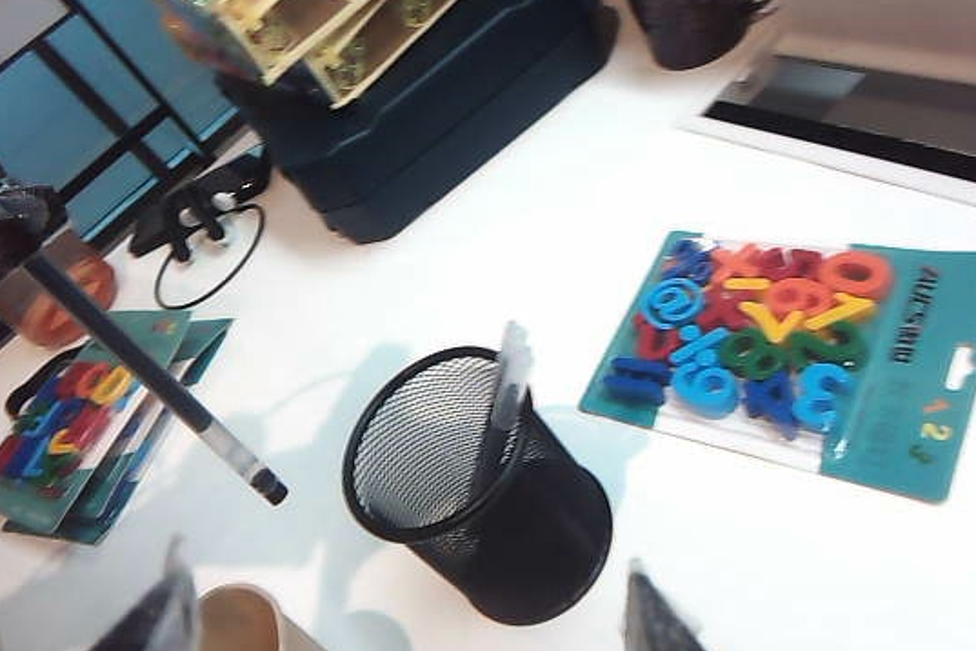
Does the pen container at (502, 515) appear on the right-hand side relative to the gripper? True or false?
True.
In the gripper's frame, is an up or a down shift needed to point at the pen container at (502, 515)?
Down.
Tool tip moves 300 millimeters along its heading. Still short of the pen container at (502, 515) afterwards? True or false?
False.
